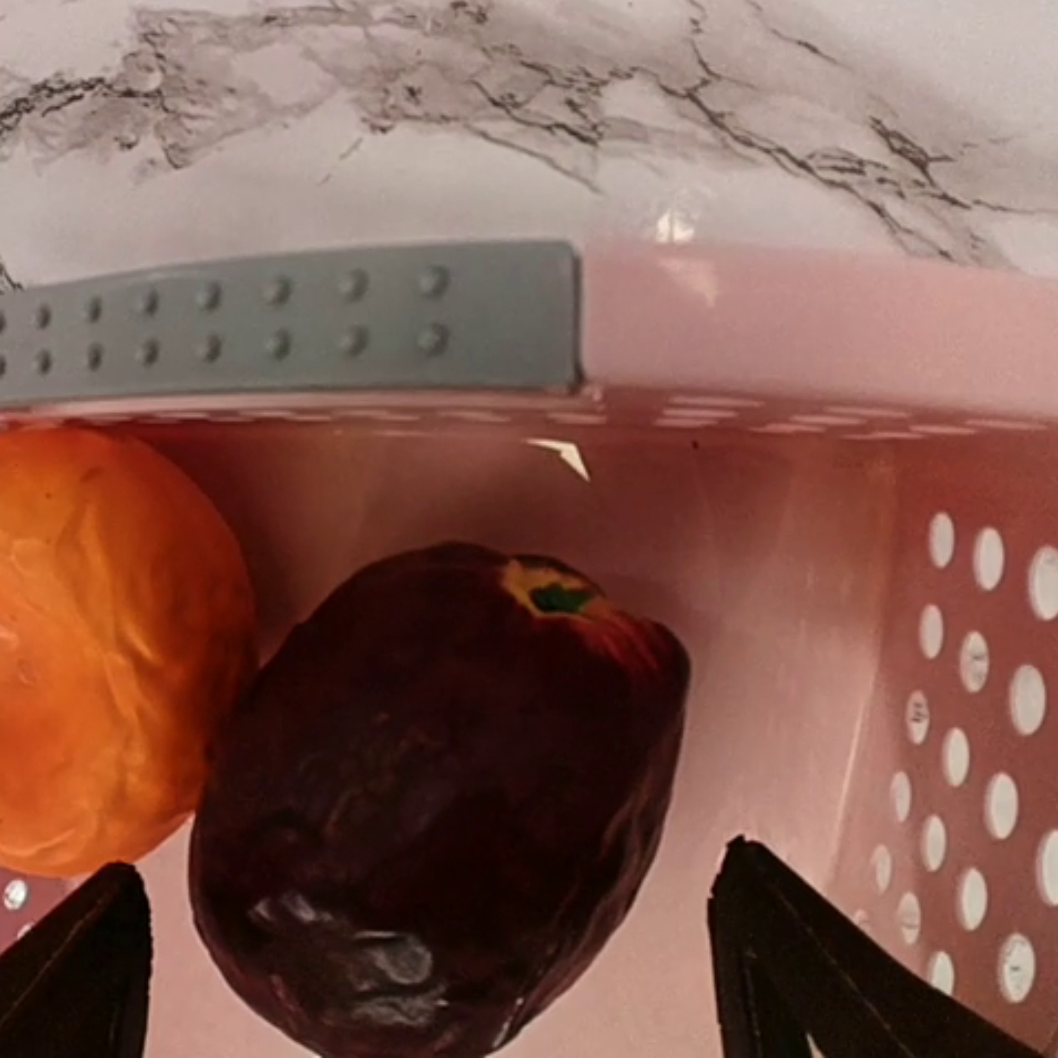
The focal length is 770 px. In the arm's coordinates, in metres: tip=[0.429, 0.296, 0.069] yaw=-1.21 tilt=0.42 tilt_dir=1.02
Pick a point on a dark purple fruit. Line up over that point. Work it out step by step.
Dark purple fruit: at (435, 792)
Going straight down, the gripper lands at: (424, 907)
Gap right in the picture: about 0.004 m
Gap up in the picture: about 0.021 m
Picture right, in the arm's axes = (cos(yaw), sin(yaw)) = (cos(-1.21), sin(-1.21)) = (0.353, -0.936)
Picture up, in the arm's axes = (-sin(yaw), cos(yaw)) = (0.936, 0.353)
Move = gap right * picture right + gap up * picture up = 0.004 * (0.353, -0.936) + 0.021 * (0.936, 0.353) = (0.021, 0.004) m
Goal = tip + move = (0.429, 0.296) + (0.021, 0.004) = (0.450, 0.300) m
Length of the move = sqrt(0.021^2 + 0.004^2) = 0.021 m
Already lined up (within 0.02 m)? 0.021 >= 0.02, so no
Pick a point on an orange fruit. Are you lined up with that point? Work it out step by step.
Orange fruit: at (58, 646)
Going straight down, the gripper lands at: (424, 907)
Gap right in the picture: about -0.056 m
Gap up in the picture: about 0.031 m
Picture right, in the arm's axes = (cos(yaw), sin(yaw)) = (cos(-1.21), sin(-1.21)) = (0.353, -0.936)
Picture up, in the arm's axes = (-sin(yaw), cos(yaw)) = (0.936, 0.353)
Move = gap right * picture right + gap up * picture up = -0.056 * (0.353, -0.936) + 0.031 * (0.936, 0.353) = (0.009, 0.063) m
Goal = tip + move = (0.429, 0.296) + (0.009, 0.063) = (0.438, 0.359) m
Length of the move = sqrt(0.009^2 + 0.063^2) = 0.064 m
Lined up (within 0.02 m)? 0.064 >= 0.02, so no
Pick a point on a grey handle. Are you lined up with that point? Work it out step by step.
Grey handle: at (234, 327)
Going straight down, the gripper lands at: (424, 907)
Gap right in the picture: about -0.008 m
Gap up in the picture: about 0.070 m
Picture right, in the arm's axes = (cos(yaw), sin(yaw)) = (cos(-1.21), sin(-1.21)) = (0.353, -0.936)
Picture up, in the arm's axes = (-sin(yaw), cos(yaw)) = (0.936, 0.353)
Move = gap right * picture right + gap up * picture up = -0.008 * (0.353, -0.936) + 0.070 * (0.936, 0.353) = (0.063, 0.032) m
Goal = tip + move = (0.429, 0.296) + (0.063, 0.032) = (0.492, 0.328) m
Length of the move = sqrt(0.063^2 + 0.032^2) = 0.071 m
Lined up (within 0.02 m)? 0.071 >= 0.02, so no
